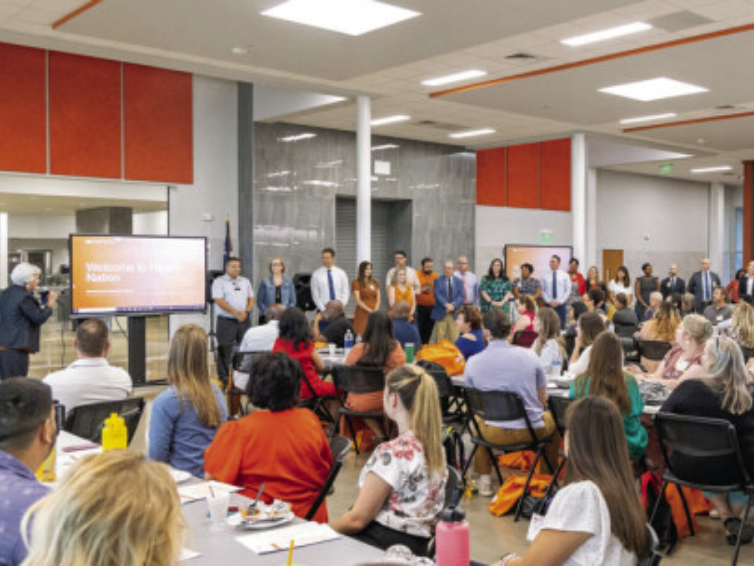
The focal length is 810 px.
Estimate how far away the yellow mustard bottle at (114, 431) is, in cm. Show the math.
Edge pixels: (114, 412), (114, 449)
Actual size ~ 15.5 cm
Size in pixels = 449 - 412 = 37 px
Depth = focal length * actual size / size in pixels = 810 * 15.5 / 37 = 339.3 cm
